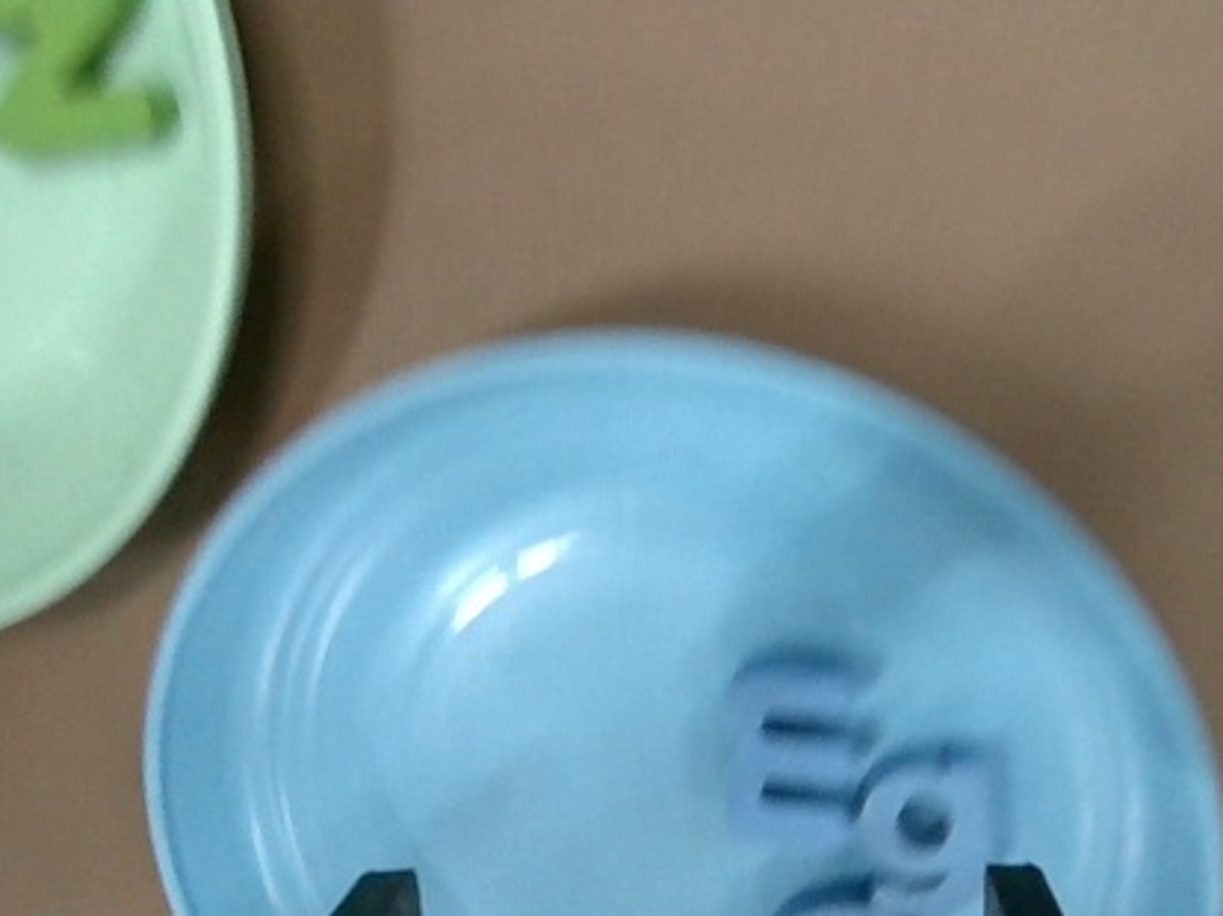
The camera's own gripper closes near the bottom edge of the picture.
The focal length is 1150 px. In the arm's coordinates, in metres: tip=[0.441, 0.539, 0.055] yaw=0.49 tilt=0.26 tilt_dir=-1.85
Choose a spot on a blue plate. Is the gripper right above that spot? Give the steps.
Blue plate: at (672, 642)
Where the gripper would land: (765, 733)
Offset right in the image ≈ -0.018 m
Offset up in the image ≈ 0.014 m
Image right, in the arm's axes = (cos(yaw), sin(yaw)) = (cos(0.49), sin(0.49)) = (0.882, 0.471)
Image up, in the arm's axes = (-sin(yaw), cos(yaw)) = (-0.471, 0.882)
Move = offset right × image right + offset up × image up = -0.018 × (0.882, 0.471) + 0.014 × (-0.471, 0.882) = (-0.022, 0.004) m
New position = tip + move = (0.441, 0.539) + (-0.022, 0.004) = (0.419, 0.543) m
Distance to move = √((-0.022)² + 0.004²) = 0.022 m
Lined up (within 0.02 m)? 0.022 ≥ 0.02, so no
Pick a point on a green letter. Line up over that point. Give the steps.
Green letter: at (69, 13)
Where the gripper would land: (765, 733)
Offset right in the image ≈ -0.117 m
Offset up in the image ≈ 0.126 m
Image right, in the arm's axes = (cos(yaw), sin(yaw)) = (cos(0.49), sin(0.49)) = (0.882, 0.471)
Image up, in the arm's axes = (-sin(yaw), cos(yaw)) = (-0.471, 0.882)
Move = offset right × image right + offset up × image up = -0.117 × (0.882, 0.471) + 0.126 × (-0.471, 0.882) = (-0.163, 0.056) m
New position = tip + move = (0.441, 0.539) + (-0.163, 0.056) = (0.278, 0.595) m
Distance to move = √((-0.163)² + 0.056²) = 0.172 m
Lined up to begin with (within 0.02 m)? 0.172 ≥ 0.02, so no
